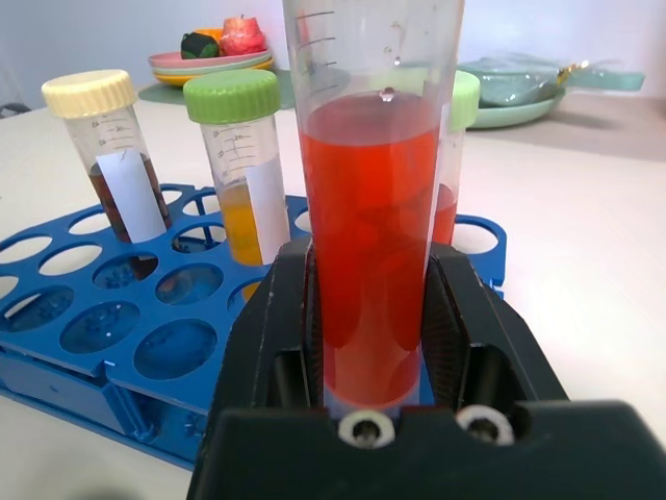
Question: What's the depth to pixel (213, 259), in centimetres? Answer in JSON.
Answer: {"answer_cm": 18.3}

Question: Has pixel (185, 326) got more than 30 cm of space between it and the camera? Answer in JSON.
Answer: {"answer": false}

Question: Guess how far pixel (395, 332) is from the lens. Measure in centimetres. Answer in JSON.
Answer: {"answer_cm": 8.8}

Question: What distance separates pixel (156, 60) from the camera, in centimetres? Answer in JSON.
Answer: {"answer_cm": 63.5}

